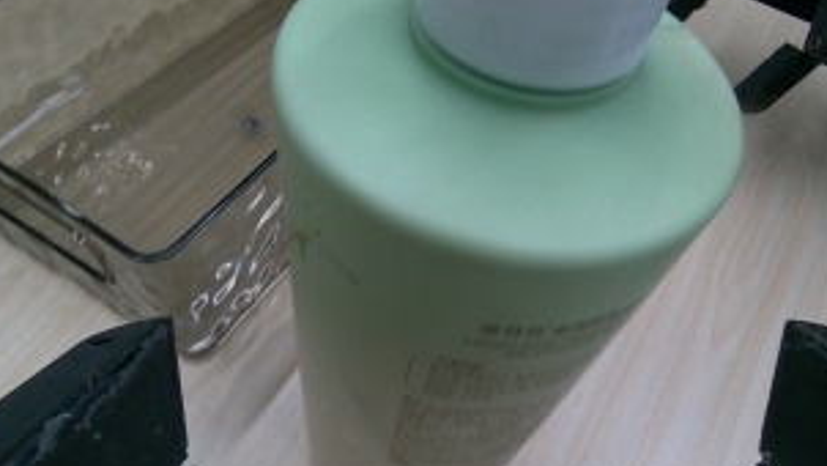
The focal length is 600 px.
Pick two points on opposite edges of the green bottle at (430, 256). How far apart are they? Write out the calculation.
Real size ≈ 7.0 cm
Edge pixels: (291, 256), (677, 256)
Apparent size = 677 − 291 = 386 px
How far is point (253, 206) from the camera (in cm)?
22.6
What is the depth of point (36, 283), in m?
0.27
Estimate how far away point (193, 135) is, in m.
0.33
